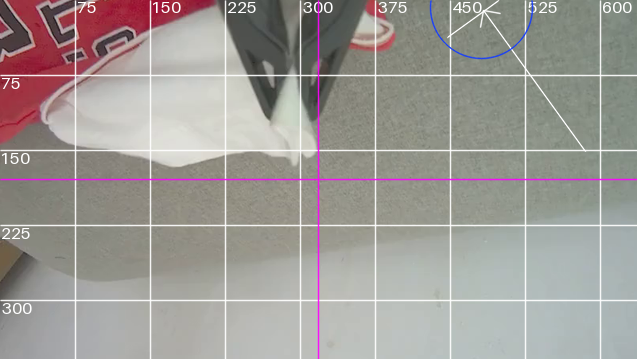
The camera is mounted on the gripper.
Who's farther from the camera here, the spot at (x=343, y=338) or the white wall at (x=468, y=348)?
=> Between the spot at (x=343, y=338) and the white wall at (x=468, y=348), the object deeper in the scene is the spot at (x=343, y=338).
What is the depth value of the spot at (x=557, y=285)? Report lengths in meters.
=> The camera sees the spot at (x=557, y=285) at a depth of 0.418 meters.
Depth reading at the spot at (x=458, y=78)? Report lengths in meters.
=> The estimated depth of the spot at (x=458, y=78) from the camera is 0.229 meters.
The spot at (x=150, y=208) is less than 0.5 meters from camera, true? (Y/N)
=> Y
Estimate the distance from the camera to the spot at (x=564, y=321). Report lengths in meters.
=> From the viewpoint of this photo, the spot at (x=564, y=321) is 0.393 meters away.
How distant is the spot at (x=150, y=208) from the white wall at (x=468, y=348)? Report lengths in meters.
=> The spot at (x=150, y=208) lies at a distance from the white wall at (x=468, y=348) of about 0.341 meters.
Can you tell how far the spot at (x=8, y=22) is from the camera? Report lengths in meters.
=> Judging by eye, the spot at (x=8, y=22) is 0.227 meters from the camera.
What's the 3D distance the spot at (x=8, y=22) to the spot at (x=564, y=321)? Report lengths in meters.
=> The spot at (x=8, y=22) and the spot at (x=564, y=321) sit about 0.515 meters from each other.
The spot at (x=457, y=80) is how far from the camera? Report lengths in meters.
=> The photo places the spot at (x=457, y=80) at a depth of 0.231 meters.
